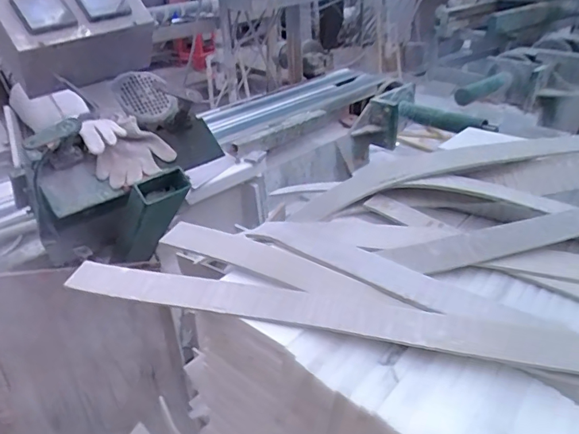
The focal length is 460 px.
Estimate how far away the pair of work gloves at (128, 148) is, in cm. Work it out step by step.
Endpoints: (97, 178), (173, 148)
True size ~ 15.6 cm
Size in pixels = sqrt((173 - 97)**2 + (178 - 148)**2) = 82 px
Distance = focal length * true size / size in pixels = 460 * 15.6 / 82 = 87.5 cm
